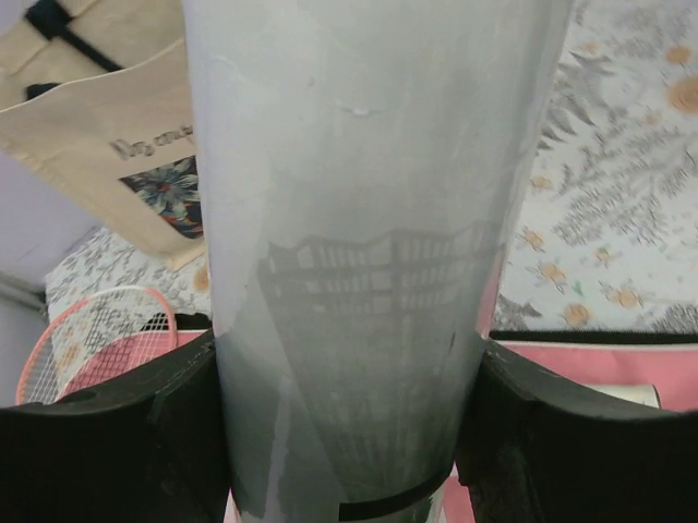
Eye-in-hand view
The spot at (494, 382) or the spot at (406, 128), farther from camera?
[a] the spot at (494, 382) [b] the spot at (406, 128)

[a] the spot at (494, 382)

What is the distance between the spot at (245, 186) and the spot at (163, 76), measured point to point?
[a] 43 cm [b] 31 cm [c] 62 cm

[b] 31 cm

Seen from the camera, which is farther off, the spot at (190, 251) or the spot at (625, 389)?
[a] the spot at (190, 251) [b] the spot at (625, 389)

[a] the spot at (190, 251)

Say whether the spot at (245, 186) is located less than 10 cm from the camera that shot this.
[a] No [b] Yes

[b] Yes

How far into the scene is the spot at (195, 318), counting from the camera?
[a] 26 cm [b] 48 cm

[b] 48 cm

